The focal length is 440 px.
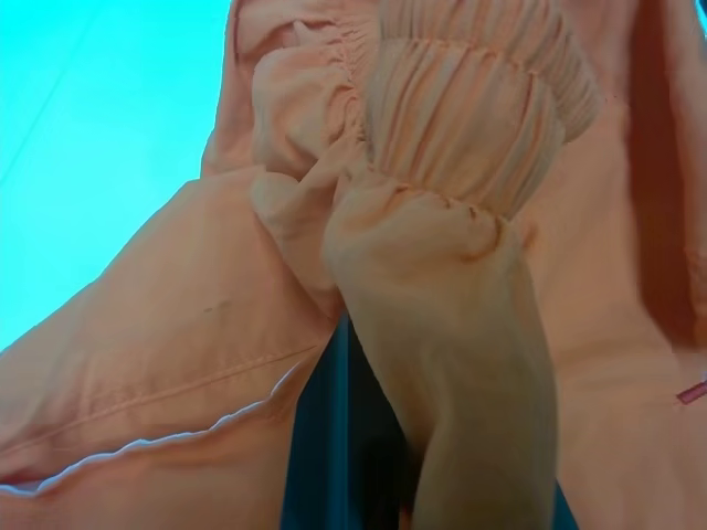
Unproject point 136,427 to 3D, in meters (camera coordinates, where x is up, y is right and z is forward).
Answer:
(-0.034, -0.046, 0.091)

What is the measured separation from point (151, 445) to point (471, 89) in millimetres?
90

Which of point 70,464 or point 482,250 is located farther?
point 70,464

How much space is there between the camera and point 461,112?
0.064m

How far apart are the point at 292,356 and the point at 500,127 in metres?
0.063

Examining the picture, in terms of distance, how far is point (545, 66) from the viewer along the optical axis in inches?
2.59

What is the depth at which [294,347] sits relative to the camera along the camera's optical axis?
9.8 cm

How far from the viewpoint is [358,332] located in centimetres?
6.6

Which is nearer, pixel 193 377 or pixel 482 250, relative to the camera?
pixel 482 250

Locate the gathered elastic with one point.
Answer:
(475, 123)

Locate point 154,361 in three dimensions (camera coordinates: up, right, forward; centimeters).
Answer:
(-2.1, -4.4, 9.5)

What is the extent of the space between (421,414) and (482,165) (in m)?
0.038

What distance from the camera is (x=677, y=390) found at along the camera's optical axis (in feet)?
0.345

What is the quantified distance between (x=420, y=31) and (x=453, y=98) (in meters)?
0.013

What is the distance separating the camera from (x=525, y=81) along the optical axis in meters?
0.065

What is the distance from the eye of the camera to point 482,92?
64mm

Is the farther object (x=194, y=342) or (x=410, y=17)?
(x=194, y=342)

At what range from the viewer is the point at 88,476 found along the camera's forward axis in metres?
0.088
